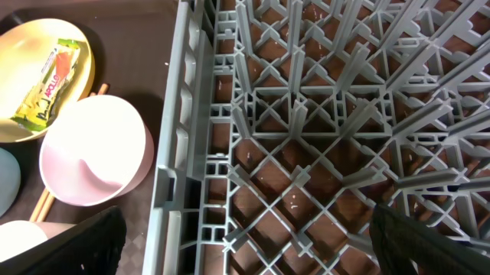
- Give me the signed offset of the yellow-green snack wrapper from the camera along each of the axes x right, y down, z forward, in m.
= (-0.259, -0.068, 0.328)
